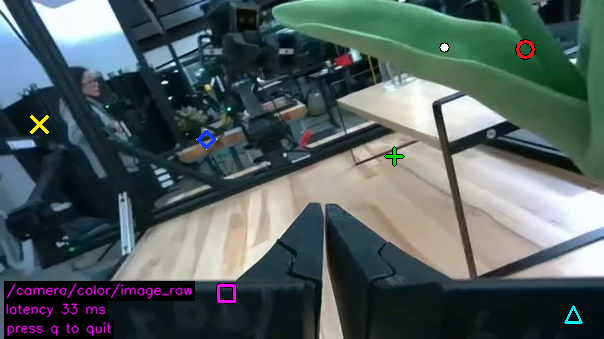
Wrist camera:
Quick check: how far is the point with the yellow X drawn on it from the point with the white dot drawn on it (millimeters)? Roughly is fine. approx. 3984 mm
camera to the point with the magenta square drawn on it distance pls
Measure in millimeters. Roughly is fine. approx. 34 mm
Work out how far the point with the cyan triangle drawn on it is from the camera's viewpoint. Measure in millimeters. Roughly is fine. approx. 34 mm
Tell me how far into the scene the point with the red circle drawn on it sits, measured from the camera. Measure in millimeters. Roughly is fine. approx. 72 mm
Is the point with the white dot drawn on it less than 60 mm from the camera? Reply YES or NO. NO
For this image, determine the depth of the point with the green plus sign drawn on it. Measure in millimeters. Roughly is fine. approx. 629 mm
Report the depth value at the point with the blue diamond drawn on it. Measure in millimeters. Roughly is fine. approx. 1768 mm
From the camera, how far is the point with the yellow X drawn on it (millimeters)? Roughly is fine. approx. 3032 mm
